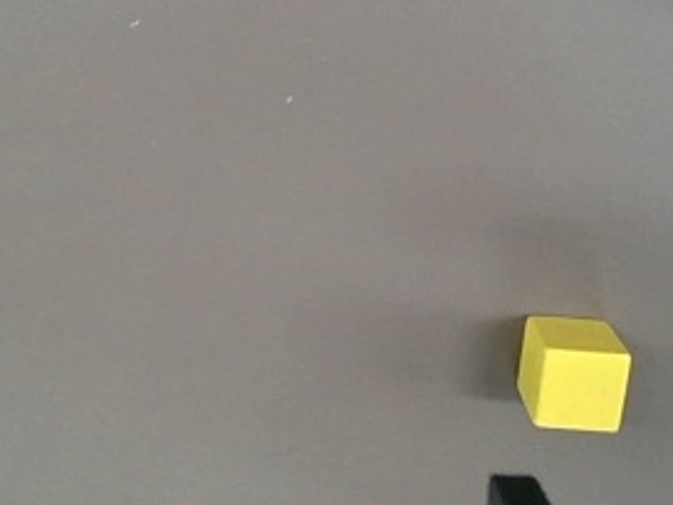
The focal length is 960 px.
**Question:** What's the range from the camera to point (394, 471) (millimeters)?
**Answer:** 642 millimeters

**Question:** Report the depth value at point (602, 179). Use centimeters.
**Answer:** 57.9 centimeters

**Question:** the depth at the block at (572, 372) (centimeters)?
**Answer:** 56.7 centimeters

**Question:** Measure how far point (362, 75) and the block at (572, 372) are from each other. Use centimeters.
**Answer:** 20.9 centimeters

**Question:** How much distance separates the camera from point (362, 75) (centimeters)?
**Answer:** 55.4 centimeters

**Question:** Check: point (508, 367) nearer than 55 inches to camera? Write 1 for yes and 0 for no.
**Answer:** 1

